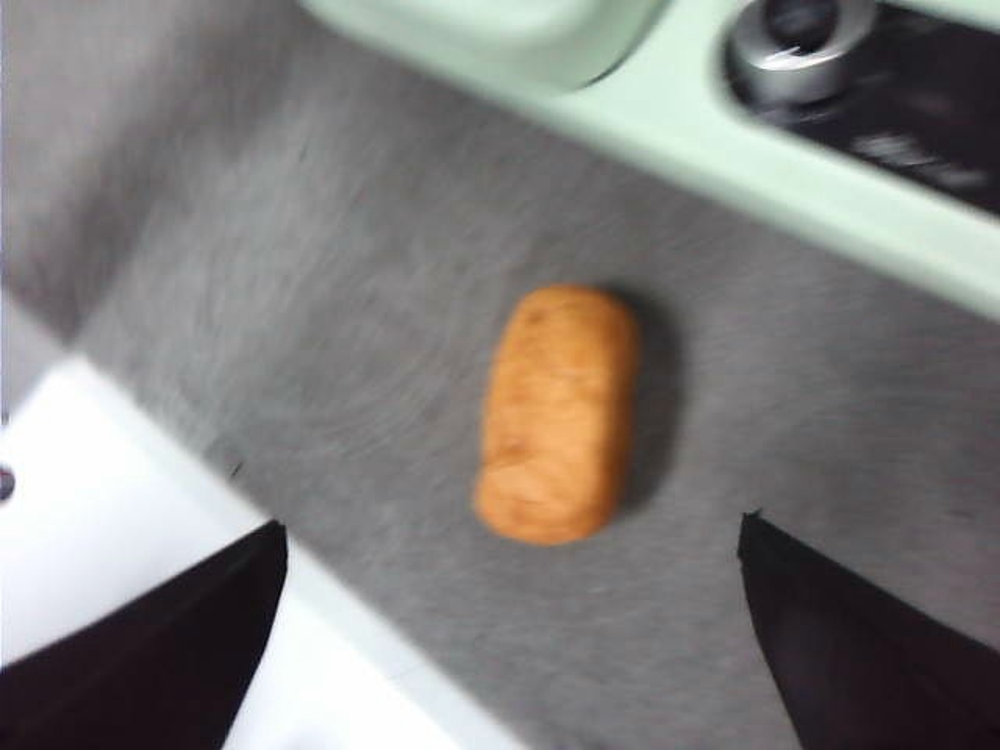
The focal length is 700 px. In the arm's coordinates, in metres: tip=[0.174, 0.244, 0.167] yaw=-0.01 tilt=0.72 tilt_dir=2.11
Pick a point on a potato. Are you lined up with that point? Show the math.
Potato: pixel (558, 417)
Going straight down, the gripper lands at: (682, 540)
Gap right in the image ≈ -0.027 m
Gap up in the image ≈ 0.039 m
Image right, in the arm's axes = (cos(yaw), sin(yaw)) = (cos(-0.01), sin(-0.01)) = (1.000, -0.010)
Image up, in the arm's axes = (-sin(yaw), cos(yaw)) = (0.010, 1.000)
Move = gap right × image right + gap up × image up = -0.027 × (1.000, -0.010) + 0.039 × (0.010, 1.000) = (-0.027, 0.039) m
New position = tip + move = (0.174, 0.244) + (-0.027, 0.039) = (0.147, 0.283) m
Distance to move = √((-0.027)² + 0.039²) = 0.047 m
Lined up (within 0.02 m)? 0.047 ≥ 0.02, so no
